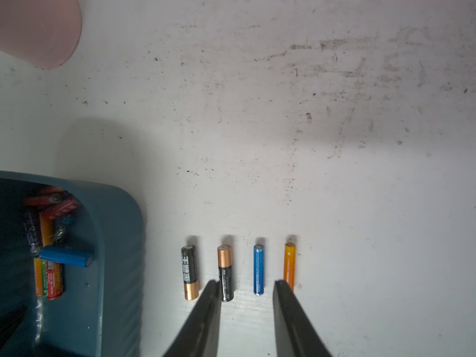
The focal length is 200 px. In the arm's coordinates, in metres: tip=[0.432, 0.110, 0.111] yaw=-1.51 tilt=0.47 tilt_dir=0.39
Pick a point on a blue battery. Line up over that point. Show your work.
Blue battery: pixel (258, 248)
Where the gripper would land: (260, 230)
Error right in the image ~ -0.002 m
Error up in the image ~ -0.014 m
Image right, in the arm's axes = (cos(yaw), sin(yaw)) = (cos(-1.51), sin(-1.51)) = (0.061, -0.998)
Image up, in the arm's axes = (-sin(yaw), cos(yaw)) = (0.998, 0.061)
Move = error right * image right + error up * image up = -0.002 * (0.061, -0.998) + (-0.014) * (0.998, 0.061) = (-0.014, 0.001) m
Target = tip + move = (0.432, 0.110) + (-0.014, 0.001) = (0.418, 0.111) m
Length of the move = sqrt((-0.014)**2 + 0.001**2) = 0.014 m
Already lined up (within 0.02 m)? 0.014 < 0.02, so yes
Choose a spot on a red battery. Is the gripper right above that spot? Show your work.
Red battery: pixel (58, 210)
Where the gripper would land: (260, 230)
Error right in the image ~ -0.224 m
Error up in the image ~ 0.013 m
Image right, in the arm's axes = (cos(yaw), sin(yaw)) = (cos(-1.51), sin(-1.51)) = (0.061, -0.998)
Image up, in the arm's axes = (-sin(yaw), cos(yaw)) = (0.998, 0.061)
Move = error right * image right + error up * image up = -0.224 * (0.061, -0.998) + 0.013 * (0.998, 0.061) = (-0.001, 0.224) m
Target = tip + move = (0.432, 0.110) + (-0.001, 0.224) = (0.431, 0.334) m
Length of the move = sqrt((-0.001)**2 + 0.224**2) = 0.224 m
Lined up (within 0.02 m)? 0.224 >= 0.02, so no
